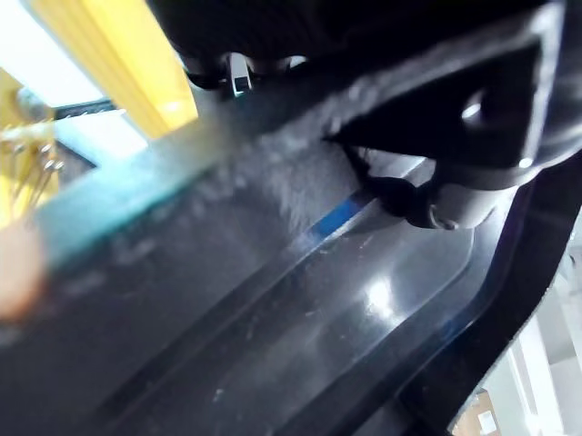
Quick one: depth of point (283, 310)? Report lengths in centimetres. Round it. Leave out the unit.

14

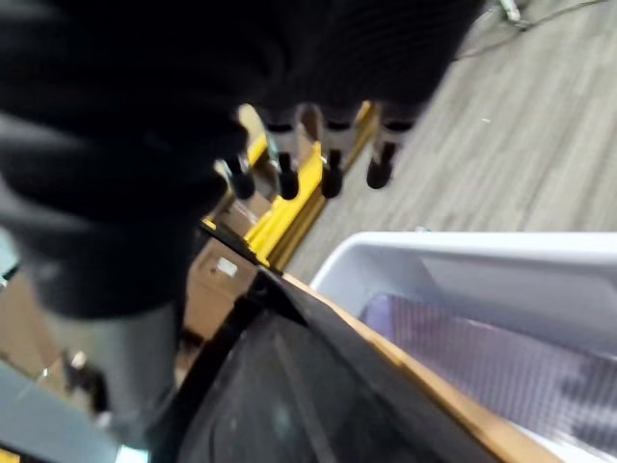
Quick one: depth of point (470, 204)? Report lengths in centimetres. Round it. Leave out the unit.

102

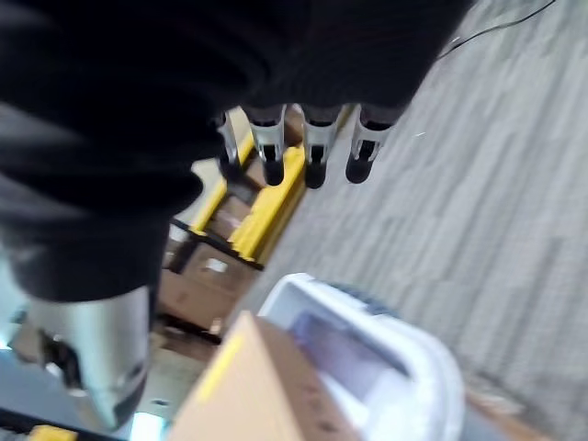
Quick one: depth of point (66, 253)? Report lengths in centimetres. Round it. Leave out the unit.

10

